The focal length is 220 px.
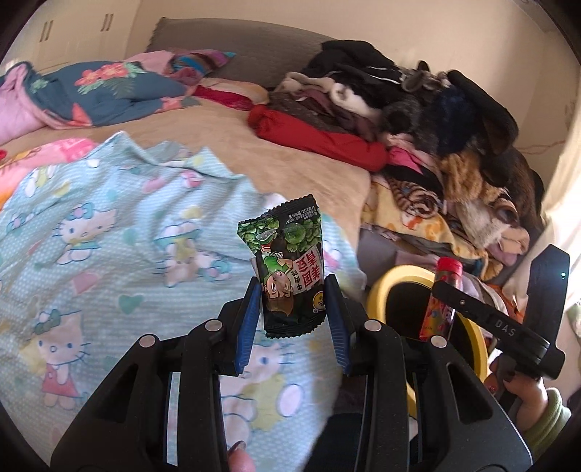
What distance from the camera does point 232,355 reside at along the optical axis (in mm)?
63

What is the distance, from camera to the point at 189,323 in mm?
190

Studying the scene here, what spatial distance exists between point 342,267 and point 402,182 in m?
0.620

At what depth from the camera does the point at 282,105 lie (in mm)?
718

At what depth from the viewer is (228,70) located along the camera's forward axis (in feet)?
3.959

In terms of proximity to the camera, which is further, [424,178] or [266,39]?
[266,39]

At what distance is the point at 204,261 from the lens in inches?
10.03

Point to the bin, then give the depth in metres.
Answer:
(400, 275), 0.323 metres

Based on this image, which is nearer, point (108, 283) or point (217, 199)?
point (108, 283)

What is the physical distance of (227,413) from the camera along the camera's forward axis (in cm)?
13.5

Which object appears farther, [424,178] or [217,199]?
[424,178]

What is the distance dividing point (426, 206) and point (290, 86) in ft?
2.348

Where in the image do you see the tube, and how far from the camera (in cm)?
[440,301], 17.7 cm

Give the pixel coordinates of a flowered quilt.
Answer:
[109,88]

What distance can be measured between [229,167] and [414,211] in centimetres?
67.6

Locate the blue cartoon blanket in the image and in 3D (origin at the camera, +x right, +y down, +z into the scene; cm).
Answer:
(109, 254), at (-21.4, 2.7, 20.0)

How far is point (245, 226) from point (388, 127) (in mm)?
860

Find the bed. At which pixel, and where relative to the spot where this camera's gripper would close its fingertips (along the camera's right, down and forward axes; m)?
(225, 134), offset (-0.205, -0.339, 0.510)

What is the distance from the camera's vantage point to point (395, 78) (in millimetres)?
716

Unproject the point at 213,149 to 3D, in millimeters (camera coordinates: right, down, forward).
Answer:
(-201, -214, 535)

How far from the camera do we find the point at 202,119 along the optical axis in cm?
71.8

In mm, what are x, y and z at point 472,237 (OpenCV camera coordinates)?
(729, 26, 672)

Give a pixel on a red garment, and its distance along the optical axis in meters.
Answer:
(320, 138), 0.726 meters
